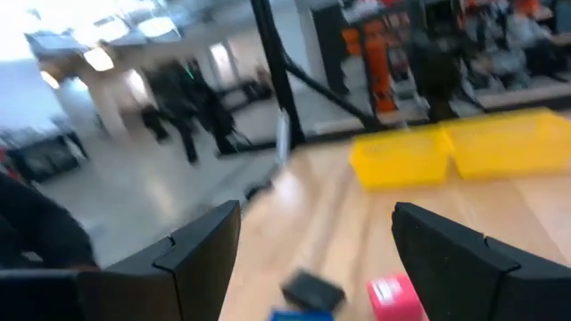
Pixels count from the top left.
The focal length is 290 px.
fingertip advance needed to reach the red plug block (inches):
3.3
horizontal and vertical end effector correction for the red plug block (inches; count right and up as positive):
[3.2, -5.5]
